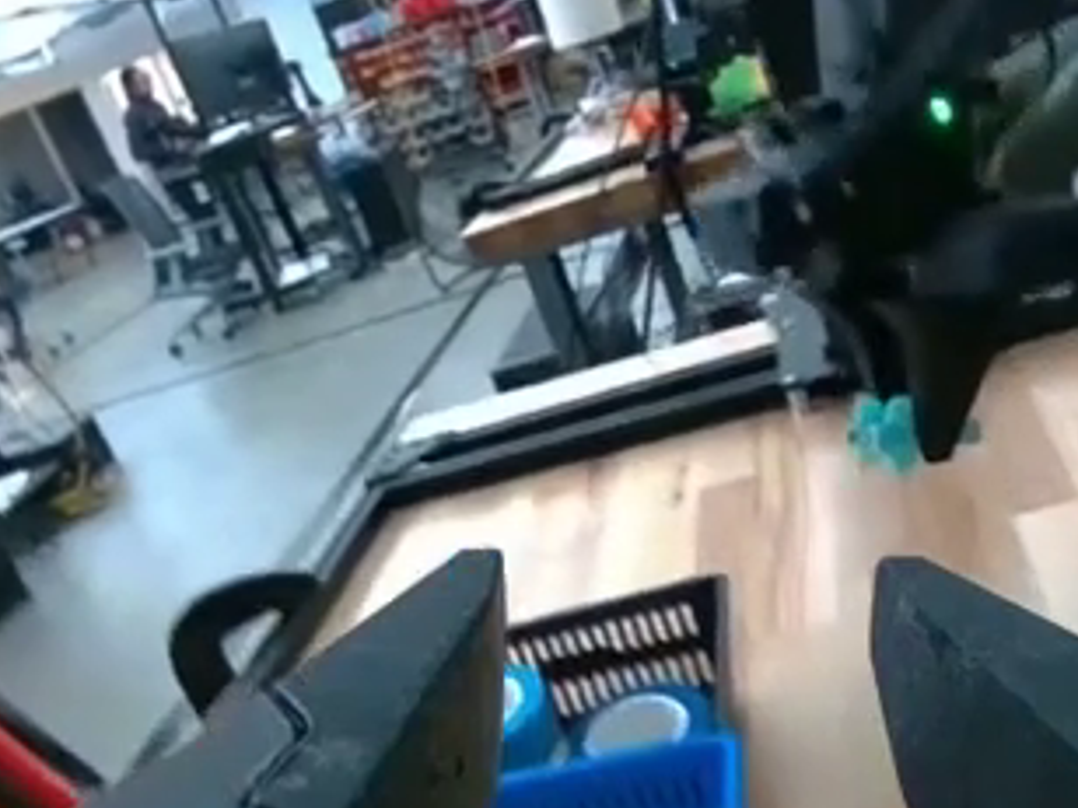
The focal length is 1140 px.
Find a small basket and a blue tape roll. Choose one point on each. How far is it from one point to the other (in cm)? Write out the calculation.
Small basket: at (607, 648), depth ≈ 52.0 cm
Blue tape roll: at (645, 704), depth ≈ 48.6 cm
Offset in the image plane ≈ 2.4 cm
Depth offset = 52.0 − 48.6 = 3.4 cm
Distance = √(offset in the image plane² + depth offset²) = √(2.4² + 3.4²) = 4.2 cm
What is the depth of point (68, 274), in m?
5.311
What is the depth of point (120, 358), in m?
5.475
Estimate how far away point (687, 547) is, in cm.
66.3
